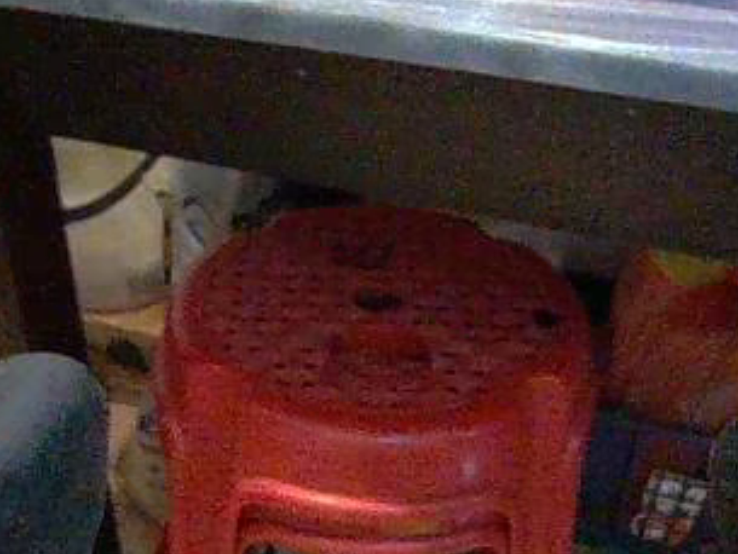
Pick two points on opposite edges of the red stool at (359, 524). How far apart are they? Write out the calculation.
True span ≈ 26.5 cm
Edges: (174, 517), (570, 532)
Span in pixels = √((570 − 174)² + (532 − 517)²) = 396 px
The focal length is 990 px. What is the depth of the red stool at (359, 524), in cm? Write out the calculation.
Depth = focal length × true span / span in pixels = 990 × 26.5 / 396 = 66.2 cm
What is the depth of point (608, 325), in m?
1.03
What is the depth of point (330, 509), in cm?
59.3
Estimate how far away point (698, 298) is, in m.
0.96
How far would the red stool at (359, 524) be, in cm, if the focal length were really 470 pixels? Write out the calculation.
Depth = focal length × true span / span in pixels = 470 × 26.5 / 396 = 31.5 cm
